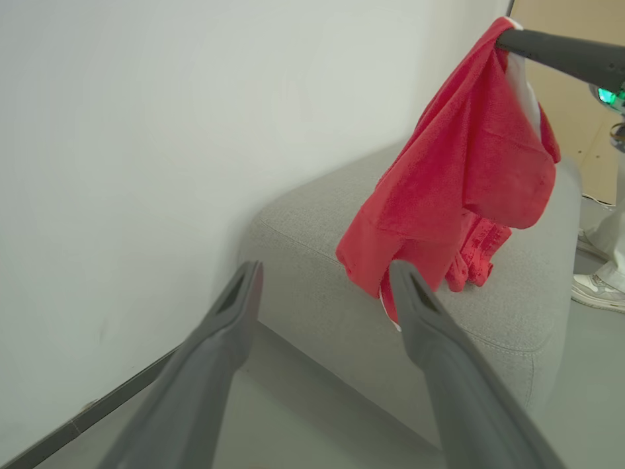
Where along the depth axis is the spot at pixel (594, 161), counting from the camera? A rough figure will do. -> roughly 155 centimeters
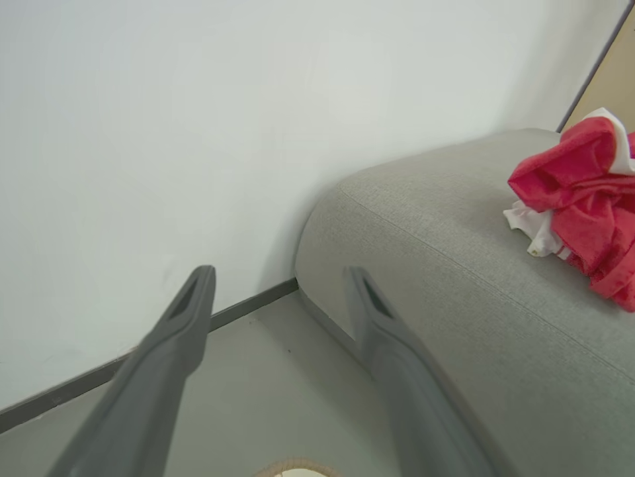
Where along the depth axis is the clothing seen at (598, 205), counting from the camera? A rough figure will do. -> roughly 37 centimeters
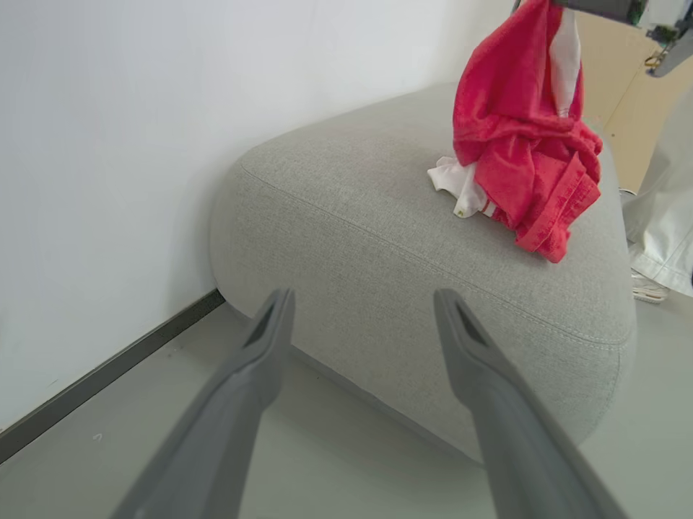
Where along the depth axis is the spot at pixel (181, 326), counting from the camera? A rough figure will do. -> roughly 64 centimeters
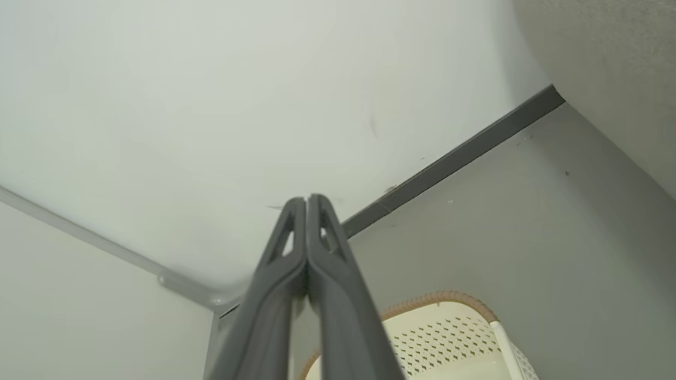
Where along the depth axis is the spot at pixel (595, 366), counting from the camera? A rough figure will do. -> roughly 44 centimeters
